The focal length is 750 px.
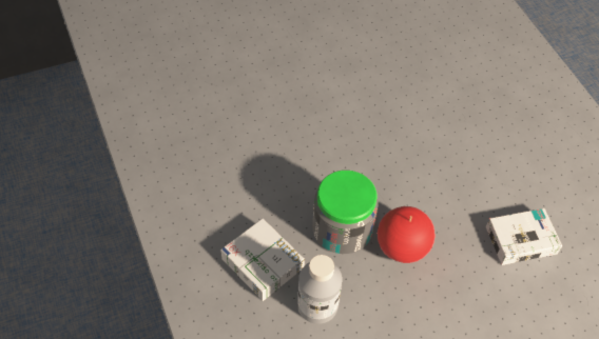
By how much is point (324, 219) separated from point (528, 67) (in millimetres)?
512

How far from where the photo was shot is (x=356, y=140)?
1.17 metres

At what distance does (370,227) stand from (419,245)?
71 mm

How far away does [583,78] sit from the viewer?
84.53 inches

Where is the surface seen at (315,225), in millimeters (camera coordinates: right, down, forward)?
(23, 78, 1034)

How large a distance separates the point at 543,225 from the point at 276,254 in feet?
1.26

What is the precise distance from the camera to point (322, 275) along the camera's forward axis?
90.7 centimetres

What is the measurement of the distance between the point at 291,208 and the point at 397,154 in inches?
7.56

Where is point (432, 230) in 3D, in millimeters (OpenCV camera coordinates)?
(182, 83, 1013)

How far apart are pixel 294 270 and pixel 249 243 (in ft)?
0.23

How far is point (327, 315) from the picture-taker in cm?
97.4

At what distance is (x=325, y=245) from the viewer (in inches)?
41.10

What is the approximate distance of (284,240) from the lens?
40.56 inches

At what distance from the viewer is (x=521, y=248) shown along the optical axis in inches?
40.73

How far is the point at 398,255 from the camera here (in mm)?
1004

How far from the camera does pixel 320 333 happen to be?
0.98 metres

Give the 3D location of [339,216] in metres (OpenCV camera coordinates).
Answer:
(0.052, 0.061, 0.977)
